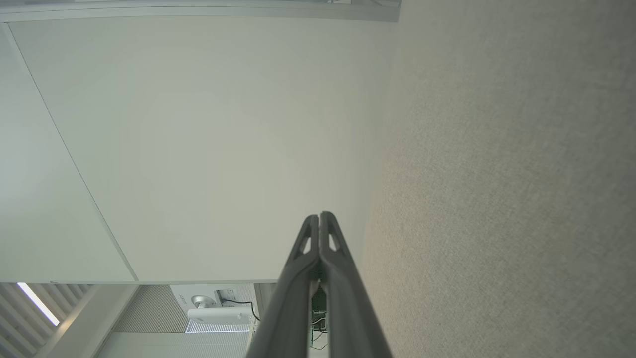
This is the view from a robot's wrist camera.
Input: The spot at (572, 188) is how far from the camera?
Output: 12 cm
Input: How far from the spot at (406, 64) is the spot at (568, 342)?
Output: 32 cm
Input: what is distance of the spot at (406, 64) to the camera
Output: 33 cm
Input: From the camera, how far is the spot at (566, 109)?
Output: 12 cm
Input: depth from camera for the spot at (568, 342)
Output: 12 cm
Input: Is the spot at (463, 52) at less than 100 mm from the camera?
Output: no
